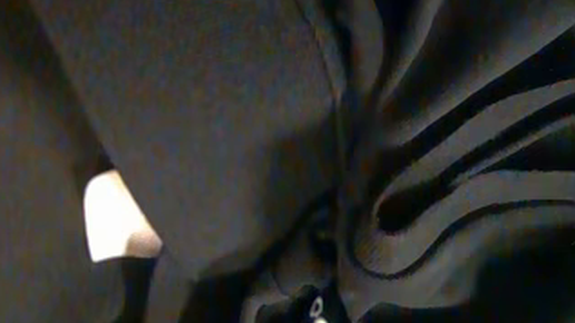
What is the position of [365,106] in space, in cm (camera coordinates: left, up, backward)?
(-2.0, 1.4, -15.4)

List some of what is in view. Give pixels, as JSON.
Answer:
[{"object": "white label", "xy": [120, 222]}]

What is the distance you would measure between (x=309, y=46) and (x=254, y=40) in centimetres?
1.3

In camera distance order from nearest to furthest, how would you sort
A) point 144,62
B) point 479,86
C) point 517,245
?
1. point 144,62
2. point 479,86
3. point 517,245

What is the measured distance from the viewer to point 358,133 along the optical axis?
156 millimetres

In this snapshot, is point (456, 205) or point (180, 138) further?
point (456, 205)

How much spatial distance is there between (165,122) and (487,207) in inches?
3.88

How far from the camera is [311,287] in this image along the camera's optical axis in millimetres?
172

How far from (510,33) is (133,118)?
97 mm

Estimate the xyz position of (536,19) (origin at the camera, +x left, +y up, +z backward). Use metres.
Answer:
(-0.063, 0.036, -0.158)

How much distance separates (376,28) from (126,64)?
6.2 cm

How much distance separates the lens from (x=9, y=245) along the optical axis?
0.515 ft

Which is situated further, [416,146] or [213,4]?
[416,146]

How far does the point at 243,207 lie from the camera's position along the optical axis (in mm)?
155

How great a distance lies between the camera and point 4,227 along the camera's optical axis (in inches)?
6.12

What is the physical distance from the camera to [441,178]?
0.168 m

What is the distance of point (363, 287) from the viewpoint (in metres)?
0.165

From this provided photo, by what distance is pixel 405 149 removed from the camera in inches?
6.29
